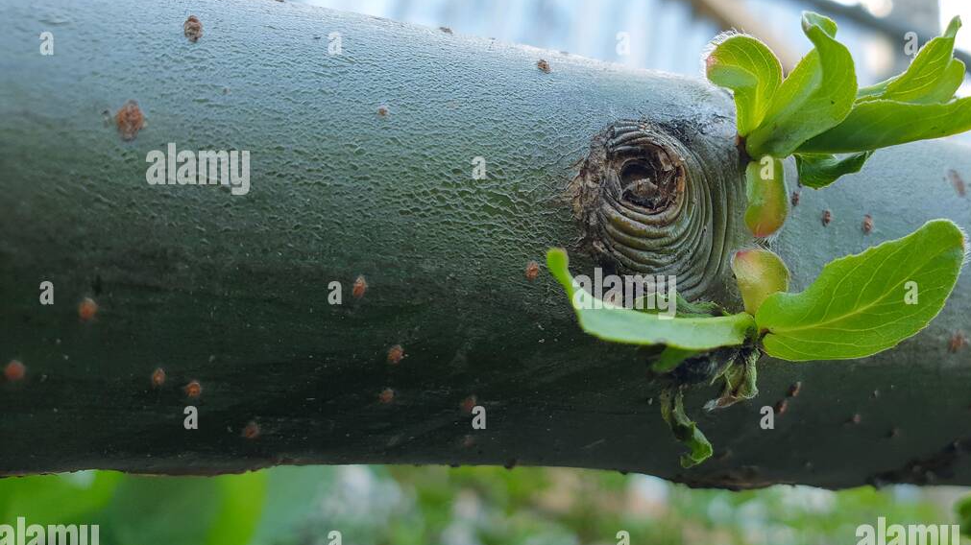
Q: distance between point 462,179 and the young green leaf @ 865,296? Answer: About 0.046 m
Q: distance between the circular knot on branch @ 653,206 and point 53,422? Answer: About 0.069 m
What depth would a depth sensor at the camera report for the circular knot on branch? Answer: About 0.157 m
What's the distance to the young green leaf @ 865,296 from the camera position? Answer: About 0.147 m
